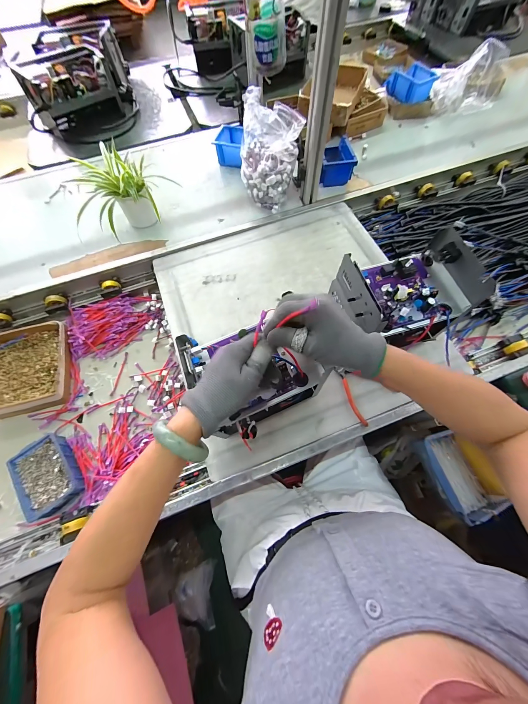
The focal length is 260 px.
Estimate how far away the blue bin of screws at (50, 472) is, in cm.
56.3
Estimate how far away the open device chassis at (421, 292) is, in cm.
47.8
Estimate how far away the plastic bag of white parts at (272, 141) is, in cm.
72.3
